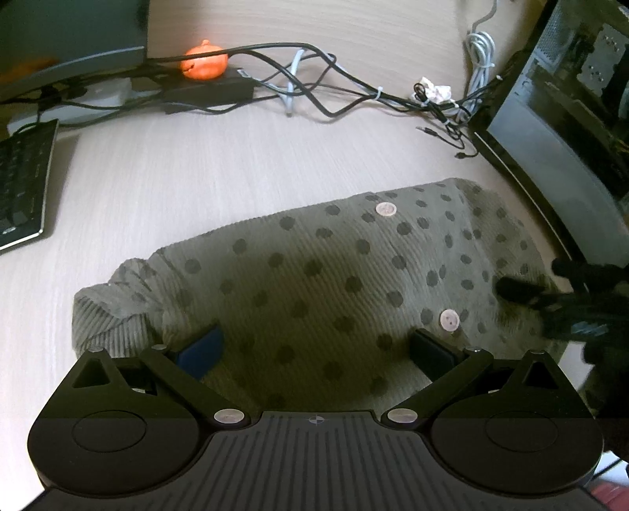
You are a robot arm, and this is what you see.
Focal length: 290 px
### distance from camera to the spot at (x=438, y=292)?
15.6 cm

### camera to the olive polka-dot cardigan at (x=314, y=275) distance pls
14.3 cm

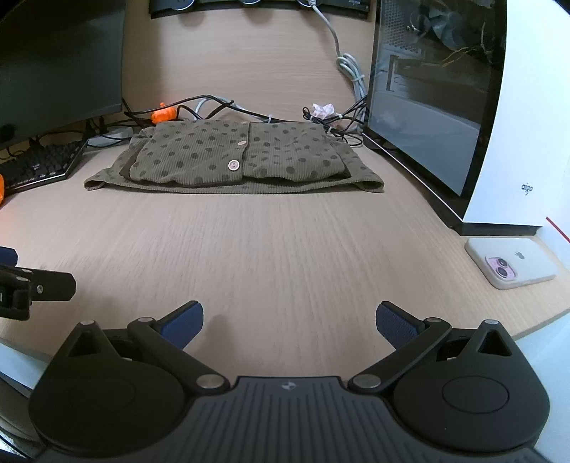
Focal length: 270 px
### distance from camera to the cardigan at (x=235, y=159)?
31.2 cm

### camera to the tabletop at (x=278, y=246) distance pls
23.4 cm

